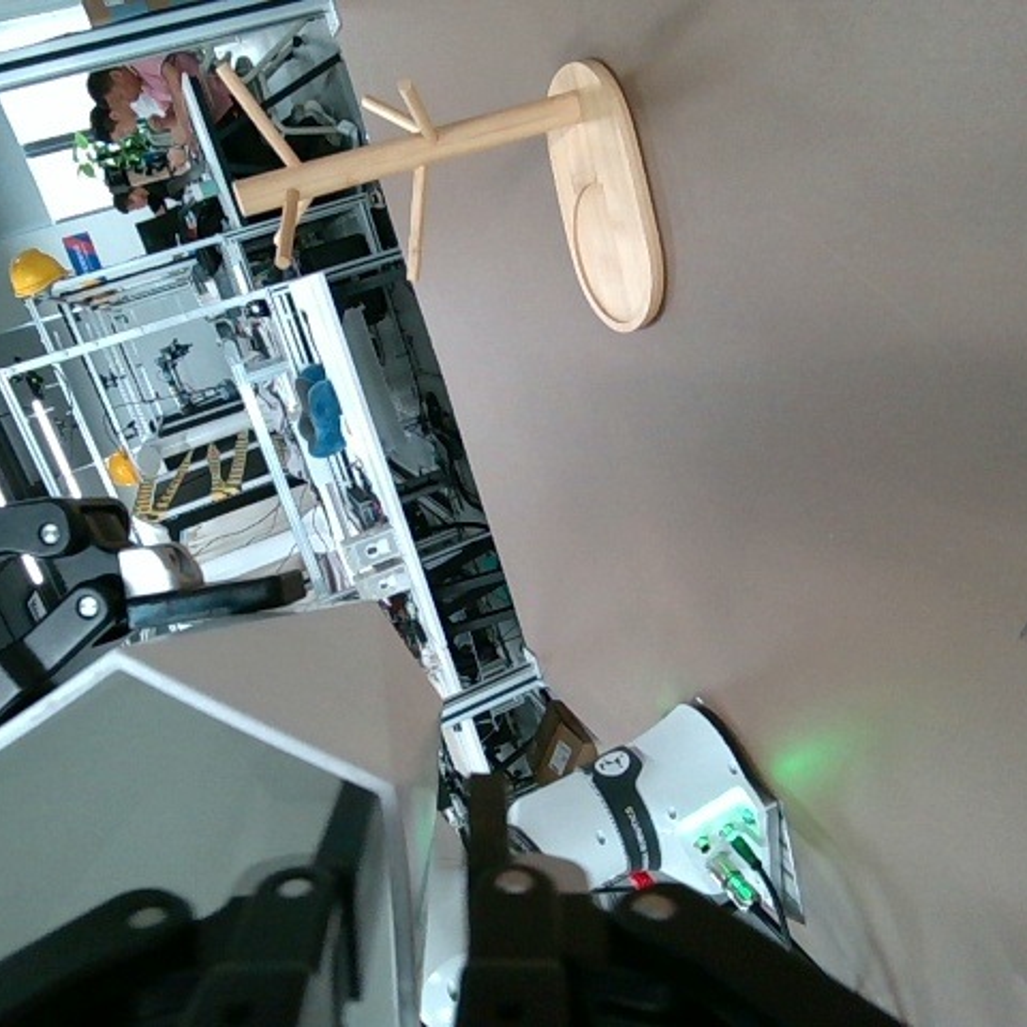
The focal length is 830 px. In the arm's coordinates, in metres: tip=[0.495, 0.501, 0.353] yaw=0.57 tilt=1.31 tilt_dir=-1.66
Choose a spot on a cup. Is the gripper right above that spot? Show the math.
Cup: pixel (105, 814)
Where the gripper would land: (421, 818)
Gap right in the picture: about -0.028 m
Gap up in the picture: about -0.006 m
Picture right, in the arm's axes = (cos(yaw), sin(yaw)) = (cos(0.57), sin(0.57)) = (0.842, 0.540)
Picture up, in the arm's axes = (-sin(yaw), cos(yaw)) = (-0.540, 0.842)
Move = gap right * picture right + gap up * picture up = -0.028 * (0.842, 0.540) + (-0.006) * (-0.540, 0.842) = (-0.020, -0.020) m
New position = tip + move = (0.495, 0.501) + (-0.020, -0.020) = (0.475, 0.481) m
Length of the move = sqrt((-0.020)^2 + (-0.020)^2) = 0.028 m
Lined up (within 0.02 m)? 0.028 >= 0.02, so no
